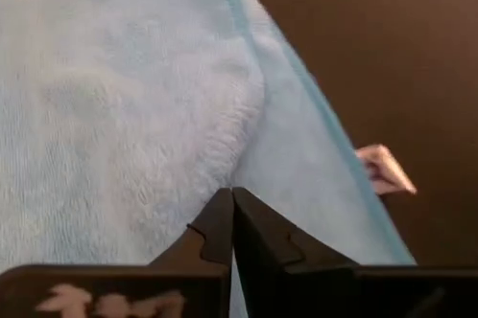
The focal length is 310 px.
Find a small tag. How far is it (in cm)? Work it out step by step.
Pixel: (387, 175)
Endpoints: (365, 146), (396, 190)
Size in pixels = sqrt((396 - 365)**2 + (190 - 146)**2) = 54 px
Physical size ~ 2.4 cm
Depth = focal length * physical size / size in pixels = 310 * 2.4 / 54 = 13.8 cm
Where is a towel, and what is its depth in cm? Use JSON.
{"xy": [120, 94], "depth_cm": 16.3}
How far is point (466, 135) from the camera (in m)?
0.14
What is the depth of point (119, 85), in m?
0.17
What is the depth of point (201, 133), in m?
0.15
